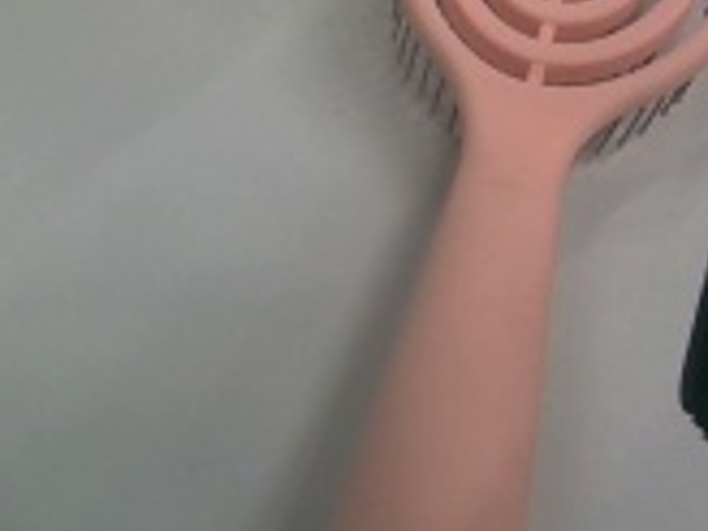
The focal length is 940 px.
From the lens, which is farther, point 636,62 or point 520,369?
point 636,62

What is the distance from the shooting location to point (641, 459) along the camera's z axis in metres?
0.19

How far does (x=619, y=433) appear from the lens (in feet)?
0.63

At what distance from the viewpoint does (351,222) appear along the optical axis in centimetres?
21.2

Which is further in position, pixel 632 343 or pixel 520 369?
pixel 632 343

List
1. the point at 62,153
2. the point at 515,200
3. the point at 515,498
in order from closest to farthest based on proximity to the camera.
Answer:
the point at 515,498 < the point at 515,200 < the point at 62,153

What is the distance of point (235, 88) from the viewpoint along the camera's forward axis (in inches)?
9.01

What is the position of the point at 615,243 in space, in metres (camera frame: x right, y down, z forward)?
(0.052, -0.005, 0.212)

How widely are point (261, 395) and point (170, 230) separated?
0.143 ft

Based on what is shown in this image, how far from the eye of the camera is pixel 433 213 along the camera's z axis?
214mm

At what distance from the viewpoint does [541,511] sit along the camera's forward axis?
0.18 meters

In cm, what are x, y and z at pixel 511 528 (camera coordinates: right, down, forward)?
(2.2, 3.9, 15.2)

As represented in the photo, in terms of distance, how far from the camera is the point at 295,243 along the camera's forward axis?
8.21 inches

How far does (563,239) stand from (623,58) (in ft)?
0.13

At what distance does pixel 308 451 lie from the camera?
18.6cm

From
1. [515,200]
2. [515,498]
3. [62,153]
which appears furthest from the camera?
[62,153]

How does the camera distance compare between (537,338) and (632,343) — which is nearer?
(537,338)

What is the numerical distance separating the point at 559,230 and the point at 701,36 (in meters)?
0.05

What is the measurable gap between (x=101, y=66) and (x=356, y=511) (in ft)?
0.45

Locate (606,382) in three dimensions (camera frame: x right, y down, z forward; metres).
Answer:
(0.047, 0.022, 0.197)

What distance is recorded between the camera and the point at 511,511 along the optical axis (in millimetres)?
153

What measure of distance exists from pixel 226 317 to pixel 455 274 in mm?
51
